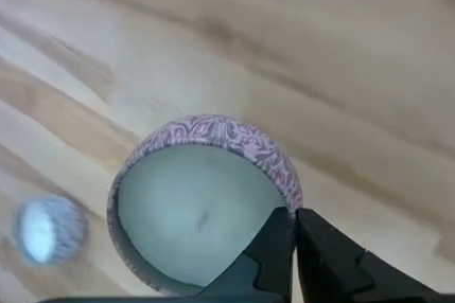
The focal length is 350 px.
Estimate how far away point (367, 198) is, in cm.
23.0
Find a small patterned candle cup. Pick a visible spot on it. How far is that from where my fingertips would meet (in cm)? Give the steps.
Where the fingertips would meet: at (300, 228), depth ≈ 10.9 cm
Small patterned candle cup: at (204, 180), depth ≈ 11.0 cm
Ahead = object depth − fingertip depth = 11.0 − 10.9 = 0.1 cm
Right of the fingertips ≈ -3.1 cm
Down from the fingertips ≈ -1.5 cm
Total distance = √(ahead² + right² + down²) = √(0.1² + (-3.1)² + (-1.5)²) = 3.4 cm
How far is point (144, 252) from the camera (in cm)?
11.7
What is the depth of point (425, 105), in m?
0.214
